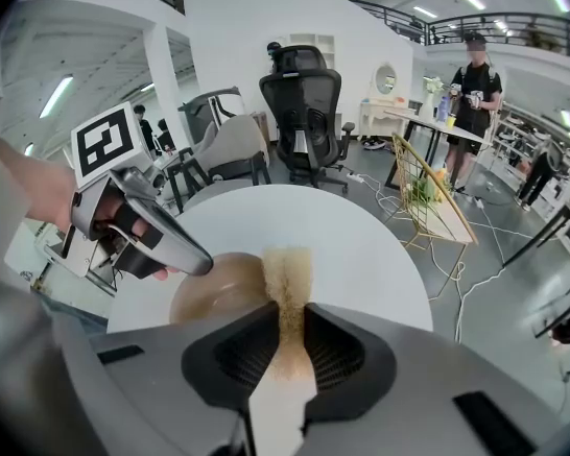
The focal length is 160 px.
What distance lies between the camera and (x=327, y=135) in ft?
3.19

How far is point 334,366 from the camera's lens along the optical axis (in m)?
0.07

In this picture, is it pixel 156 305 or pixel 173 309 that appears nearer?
pixel 173 309

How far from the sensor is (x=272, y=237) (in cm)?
25.7

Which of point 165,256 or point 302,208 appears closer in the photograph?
point 165,256

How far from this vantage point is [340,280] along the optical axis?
0.19 metres

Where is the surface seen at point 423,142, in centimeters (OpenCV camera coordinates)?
(298.3, -188.0, 244.9)

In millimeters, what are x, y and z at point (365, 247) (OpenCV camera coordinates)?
(116, 29, 209)

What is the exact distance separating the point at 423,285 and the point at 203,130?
2081mm

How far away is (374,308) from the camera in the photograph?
15.3cm

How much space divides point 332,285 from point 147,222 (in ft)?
0.68

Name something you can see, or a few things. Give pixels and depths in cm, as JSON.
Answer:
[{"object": "black office chair", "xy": [310, 104], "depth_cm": 82.6}, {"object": "bowl", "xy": [215, 290], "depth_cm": 16.6}, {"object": "sponge", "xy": [286, 278], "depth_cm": 10.3}]

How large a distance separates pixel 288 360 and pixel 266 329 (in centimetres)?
4.7

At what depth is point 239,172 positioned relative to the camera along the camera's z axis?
1.89 meters

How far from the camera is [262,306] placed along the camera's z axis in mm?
97

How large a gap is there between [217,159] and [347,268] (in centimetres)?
102.4

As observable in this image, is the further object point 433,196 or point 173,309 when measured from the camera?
point 433,196

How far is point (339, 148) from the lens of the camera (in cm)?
107.2
